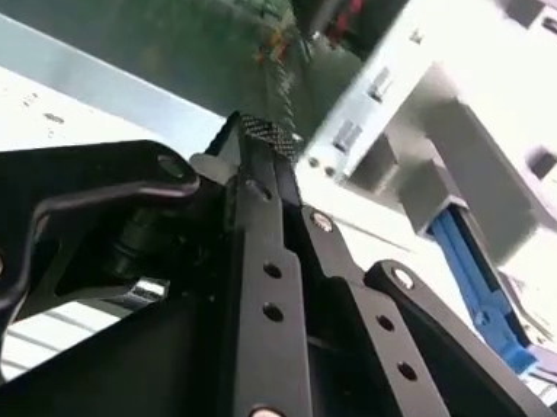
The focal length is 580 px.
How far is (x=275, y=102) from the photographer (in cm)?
25.0

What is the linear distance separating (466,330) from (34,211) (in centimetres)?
7.9

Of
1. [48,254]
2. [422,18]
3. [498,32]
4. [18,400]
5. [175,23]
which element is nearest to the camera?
[18,400]

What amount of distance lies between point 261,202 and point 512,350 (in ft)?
0.727

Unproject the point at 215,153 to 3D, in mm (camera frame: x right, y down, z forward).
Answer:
(-17, -15, 157)

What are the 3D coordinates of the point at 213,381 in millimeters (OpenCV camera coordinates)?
(-8, 21, 71)

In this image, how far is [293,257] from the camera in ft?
0.329

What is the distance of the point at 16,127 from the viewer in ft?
0.688

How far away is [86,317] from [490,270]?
0.324 meters

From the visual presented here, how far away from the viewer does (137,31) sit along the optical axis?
23.6cm

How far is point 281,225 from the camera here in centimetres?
11.3

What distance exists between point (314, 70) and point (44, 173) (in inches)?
8.26

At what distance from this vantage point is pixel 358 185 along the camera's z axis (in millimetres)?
372

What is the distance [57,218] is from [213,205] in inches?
1.51

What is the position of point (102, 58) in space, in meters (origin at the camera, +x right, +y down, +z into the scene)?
(-0.063, -0.054, 0.200)

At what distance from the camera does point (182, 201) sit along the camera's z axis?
0.106 metres

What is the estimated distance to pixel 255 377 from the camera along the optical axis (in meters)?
0.071

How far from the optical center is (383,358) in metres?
0.087

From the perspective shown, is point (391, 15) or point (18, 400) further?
point (391, 15)

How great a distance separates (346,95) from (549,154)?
26.2 cm

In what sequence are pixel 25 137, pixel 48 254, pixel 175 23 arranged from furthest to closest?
pixel 175 23 → pixel 25 137 → pixel 48 254

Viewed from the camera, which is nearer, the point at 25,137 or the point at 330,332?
the point at 330,332

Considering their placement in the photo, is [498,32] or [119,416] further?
[498,32]
